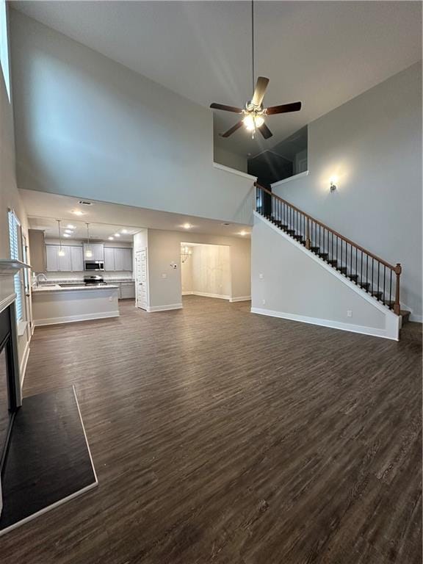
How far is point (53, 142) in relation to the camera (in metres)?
4.13

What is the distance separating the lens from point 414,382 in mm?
2918

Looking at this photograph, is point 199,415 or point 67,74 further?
point 67,74

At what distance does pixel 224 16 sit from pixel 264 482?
6.54 m

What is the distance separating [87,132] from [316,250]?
600 centimetres

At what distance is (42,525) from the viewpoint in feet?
4.37

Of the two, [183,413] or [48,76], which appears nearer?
[183,413]

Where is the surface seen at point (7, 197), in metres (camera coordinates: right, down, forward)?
(-2.42, -1.01, 2.79)

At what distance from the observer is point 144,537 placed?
126 centimetres

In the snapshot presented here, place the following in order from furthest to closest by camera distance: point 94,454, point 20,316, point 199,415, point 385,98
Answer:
1. point 385,98
2. point 20,316
3. point 199,415
4. point 94,454

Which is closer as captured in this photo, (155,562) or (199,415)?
(155,562)

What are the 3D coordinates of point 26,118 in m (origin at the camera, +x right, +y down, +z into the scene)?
(-3.05, -2.70, 3.88)

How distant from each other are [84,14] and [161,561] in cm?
686

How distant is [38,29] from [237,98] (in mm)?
4278

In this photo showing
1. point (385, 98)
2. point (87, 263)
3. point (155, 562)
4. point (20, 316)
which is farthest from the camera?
point (87, 263)

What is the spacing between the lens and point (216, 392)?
2.76m

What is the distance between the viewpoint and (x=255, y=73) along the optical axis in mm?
5391

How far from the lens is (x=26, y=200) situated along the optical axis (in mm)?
4535

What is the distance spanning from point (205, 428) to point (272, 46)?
668 cm

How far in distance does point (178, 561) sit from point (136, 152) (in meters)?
5.95

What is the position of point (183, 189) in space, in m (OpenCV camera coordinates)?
(-0.69, -2.32, 5.86)

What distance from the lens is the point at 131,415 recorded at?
2.36 m

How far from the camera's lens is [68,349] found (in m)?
4.36
